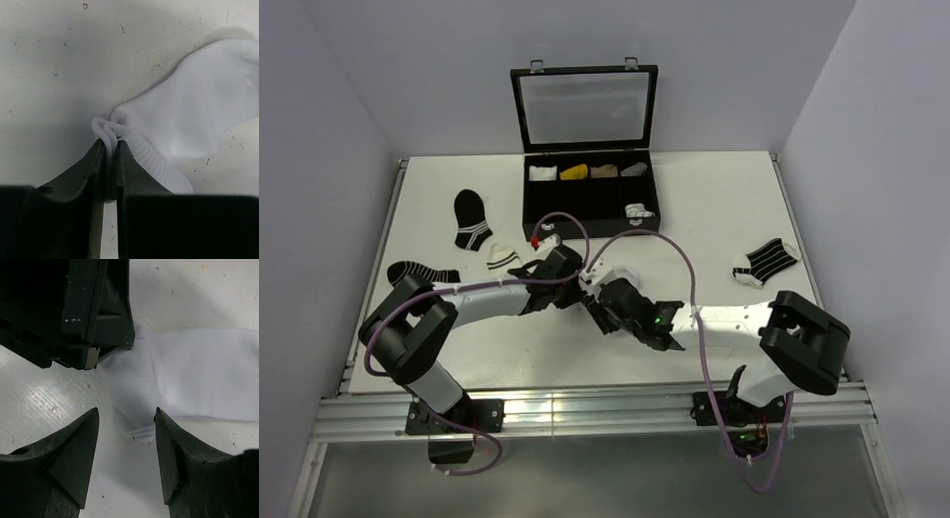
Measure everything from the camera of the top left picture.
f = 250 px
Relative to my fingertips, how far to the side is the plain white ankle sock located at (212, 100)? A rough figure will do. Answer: Maybe 77 mm right.
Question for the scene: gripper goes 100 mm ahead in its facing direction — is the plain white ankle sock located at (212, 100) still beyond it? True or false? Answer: False
